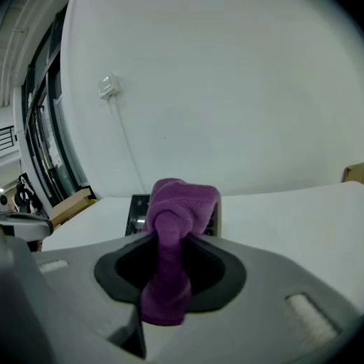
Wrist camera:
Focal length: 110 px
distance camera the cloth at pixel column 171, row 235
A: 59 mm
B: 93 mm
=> B
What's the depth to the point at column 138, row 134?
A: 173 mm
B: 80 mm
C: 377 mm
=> C
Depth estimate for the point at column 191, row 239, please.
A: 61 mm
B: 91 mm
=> B
